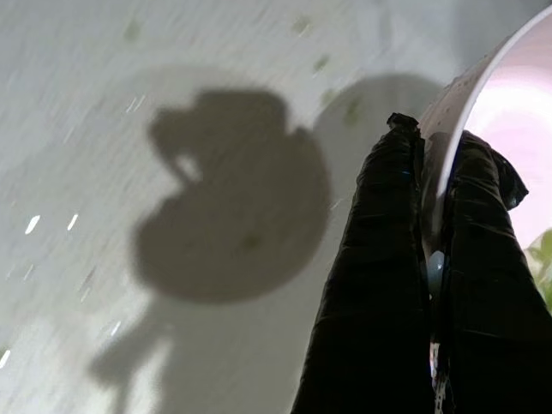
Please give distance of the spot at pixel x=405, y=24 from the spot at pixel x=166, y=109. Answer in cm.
17.2 cm

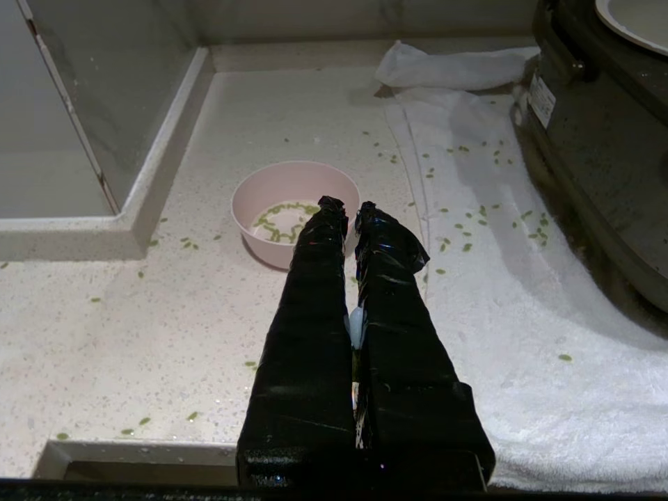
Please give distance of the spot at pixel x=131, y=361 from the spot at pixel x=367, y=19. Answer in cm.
57.3 cm

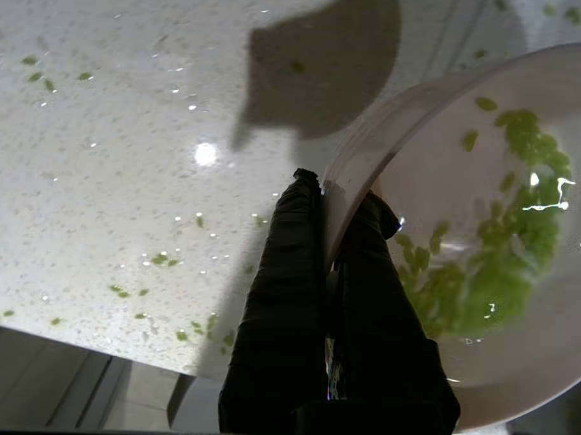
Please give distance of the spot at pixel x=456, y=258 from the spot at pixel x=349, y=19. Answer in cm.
16.6 cm

